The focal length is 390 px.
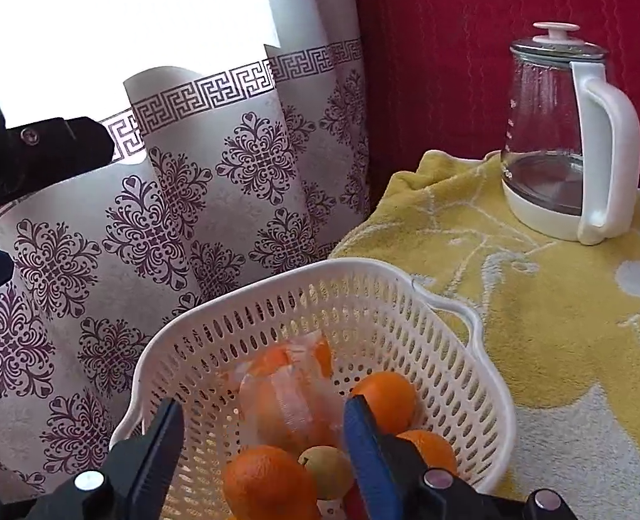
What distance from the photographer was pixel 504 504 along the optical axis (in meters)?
0.071

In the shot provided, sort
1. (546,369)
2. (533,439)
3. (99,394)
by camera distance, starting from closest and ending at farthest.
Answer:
(533,439), (546,369), (99,394)

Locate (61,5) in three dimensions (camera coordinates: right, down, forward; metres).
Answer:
(-0.298, -0.335, 0.321)

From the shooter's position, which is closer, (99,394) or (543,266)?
(543,266)

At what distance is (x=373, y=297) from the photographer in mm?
239

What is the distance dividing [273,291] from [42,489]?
1.300 feet

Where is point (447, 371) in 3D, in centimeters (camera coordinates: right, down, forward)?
(6.8, 5.6, 18.9)

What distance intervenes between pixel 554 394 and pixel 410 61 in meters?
0.771

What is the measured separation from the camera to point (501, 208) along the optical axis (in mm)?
399

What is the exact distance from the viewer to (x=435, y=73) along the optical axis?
2.451 feet

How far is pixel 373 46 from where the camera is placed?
0.805 meters

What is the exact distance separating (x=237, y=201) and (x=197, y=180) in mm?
71

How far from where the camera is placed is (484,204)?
16.04 inches

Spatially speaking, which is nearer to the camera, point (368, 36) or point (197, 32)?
point (197, 32)

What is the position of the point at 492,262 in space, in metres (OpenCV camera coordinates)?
(0.148, -0.001, 0.307)

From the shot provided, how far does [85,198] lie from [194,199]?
200 millimetres

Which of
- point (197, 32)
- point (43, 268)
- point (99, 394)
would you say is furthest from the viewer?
point (197, 32)

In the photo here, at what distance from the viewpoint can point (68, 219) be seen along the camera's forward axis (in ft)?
1.269

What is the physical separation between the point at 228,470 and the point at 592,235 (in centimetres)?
36.6

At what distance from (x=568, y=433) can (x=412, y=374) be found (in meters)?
0.112

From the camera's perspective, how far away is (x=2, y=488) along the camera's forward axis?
12.61 inches

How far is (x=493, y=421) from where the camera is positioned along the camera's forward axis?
150 mm

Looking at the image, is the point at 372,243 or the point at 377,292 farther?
the point at 372,243
